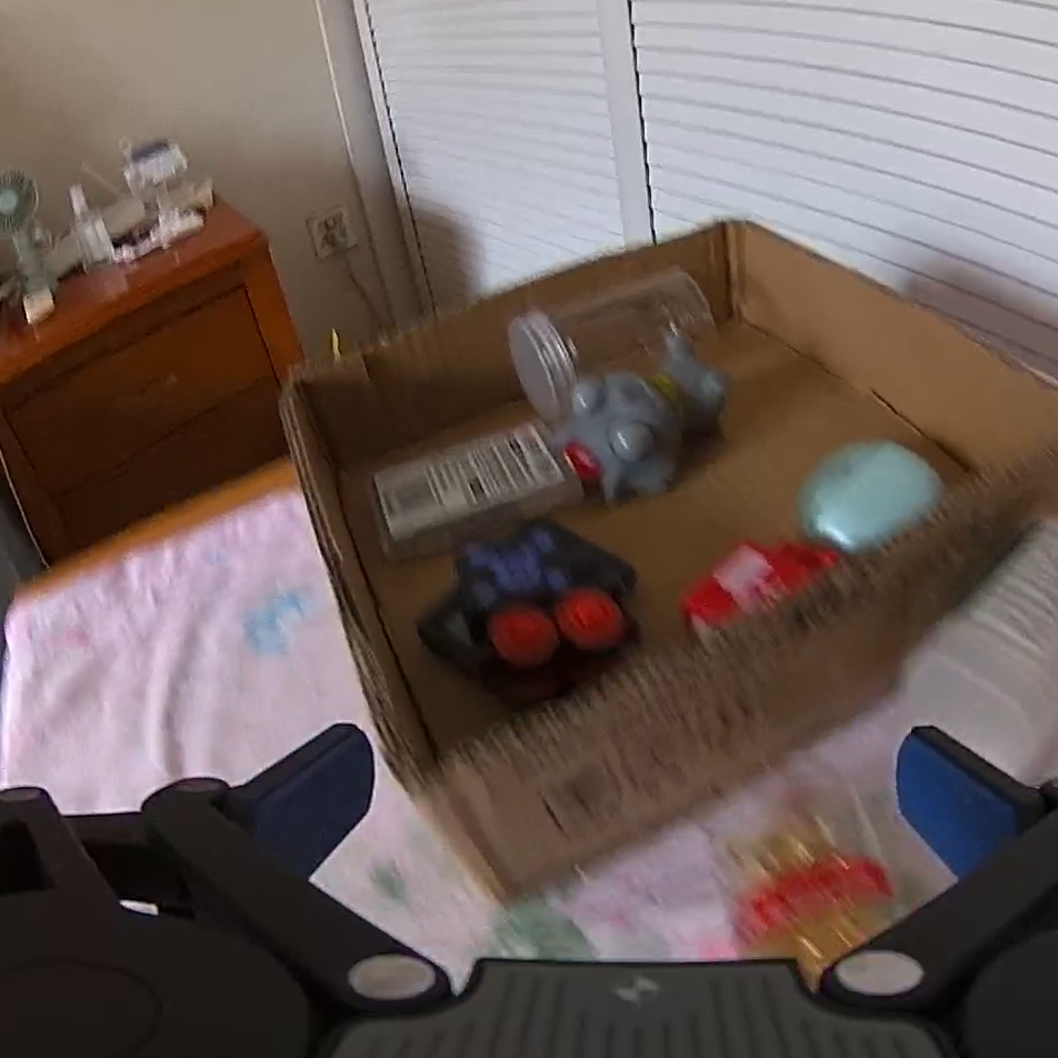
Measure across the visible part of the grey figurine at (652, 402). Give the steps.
Real size: about 7.2 cm
Endpoints: (581, 478), (696, 357)
Size in the image = sqrt((696 - 581)^2 + (478 - 357)^2) = 167 px
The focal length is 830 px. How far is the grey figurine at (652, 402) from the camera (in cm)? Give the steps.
Depth = focal length * real size / size in the image = 830 * 7.2 / 167 = 35.8 cm
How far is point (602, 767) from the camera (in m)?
0.211
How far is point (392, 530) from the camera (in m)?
0.331
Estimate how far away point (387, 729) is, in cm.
19.6
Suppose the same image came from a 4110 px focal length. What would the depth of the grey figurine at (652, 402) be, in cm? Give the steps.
Depth = focal length * real size / size in the image = 4110 * 7.2 / 167 = 177.2 cm
